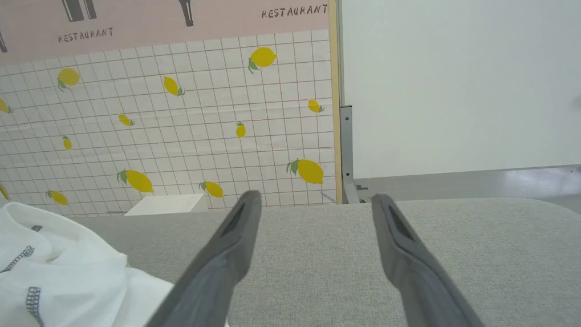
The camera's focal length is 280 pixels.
Would the point at (483, 136) be farther from the viewpoint than the point at (411, 310)? (Y/N)

Y

Please tell me the depth of the point at (234, 152) as seen from the camera. I need it in centimeters.

90.8 cm

I'm wondering how far the point at (44, 243) is from the point at (483, 136). I need it in centimeters.

118.3 cm

Tell me which of the point at (362, 122) and the point at (458, 200) is more distant from the lens.

the point at (362, 122)

